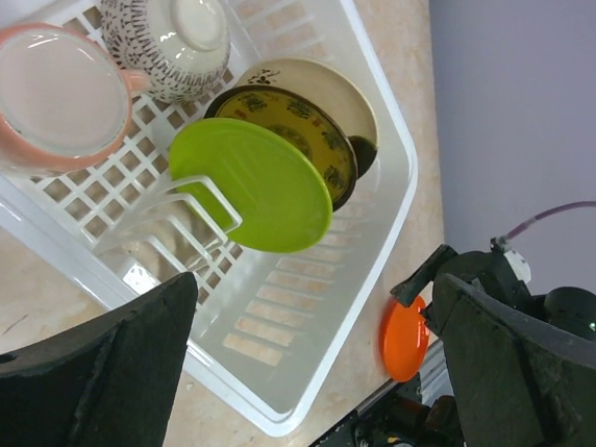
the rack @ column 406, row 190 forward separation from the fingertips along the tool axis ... 23.0 centimetres
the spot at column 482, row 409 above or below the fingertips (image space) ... below
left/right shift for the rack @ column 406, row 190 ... 9.6 centimetres to the right
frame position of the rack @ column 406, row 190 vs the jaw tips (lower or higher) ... higher
